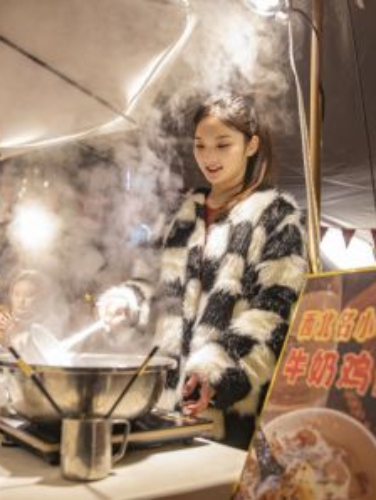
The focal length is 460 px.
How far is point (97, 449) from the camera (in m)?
0.98
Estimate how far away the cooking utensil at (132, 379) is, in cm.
108.2
